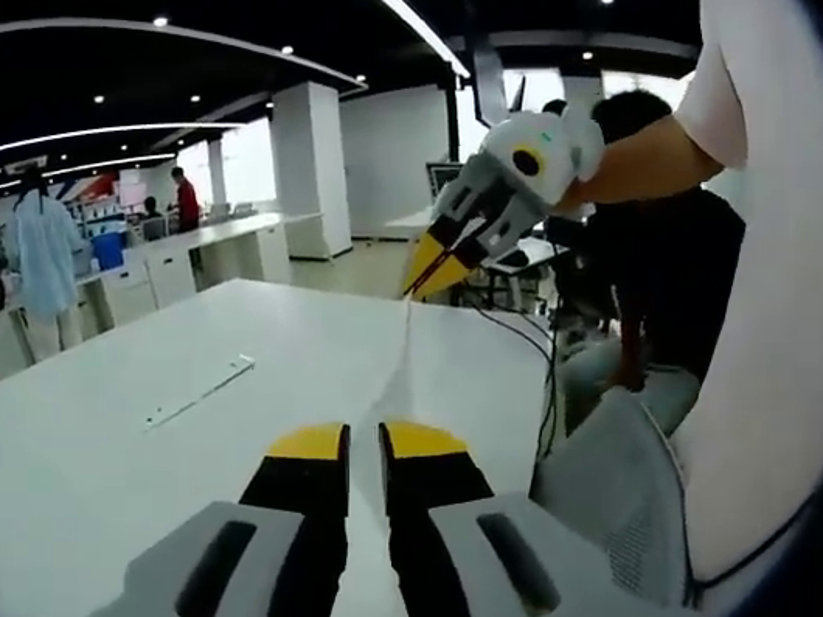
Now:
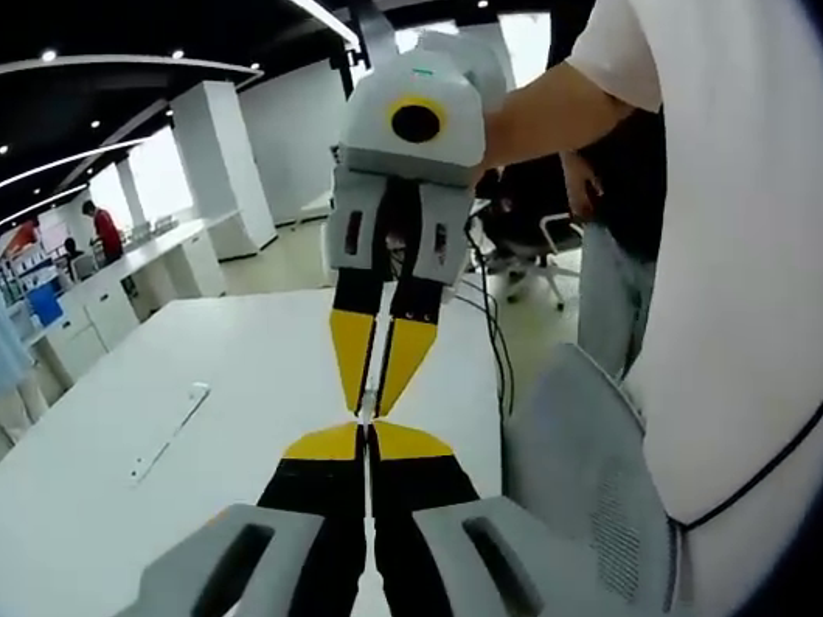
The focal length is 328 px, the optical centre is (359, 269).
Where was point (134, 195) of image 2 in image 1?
[220, 175]
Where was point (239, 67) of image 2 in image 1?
[345, 76]
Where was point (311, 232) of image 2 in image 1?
[386, 252]
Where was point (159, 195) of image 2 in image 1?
[244, 181]
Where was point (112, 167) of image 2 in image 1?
[203, 144]
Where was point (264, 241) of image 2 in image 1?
[338, 250]
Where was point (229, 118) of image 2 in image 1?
[326, 123]
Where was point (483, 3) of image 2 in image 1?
[588, 55]
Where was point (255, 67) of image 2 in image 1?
[361, 79]
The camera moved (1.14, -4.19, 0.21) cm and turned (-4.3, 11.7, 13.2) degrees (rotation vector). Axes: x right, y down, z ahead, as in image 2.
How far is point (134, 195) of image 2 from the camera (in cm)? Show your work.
In image 1: (220, 175)
Lens distortion: too large to triangulate
Depth ~ 491.6 cm
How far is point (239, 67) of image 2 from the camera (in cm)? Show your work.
In image 1: (345, 76)
Lens distortion: too large to triangulate
Depth ~ 350.6 cm
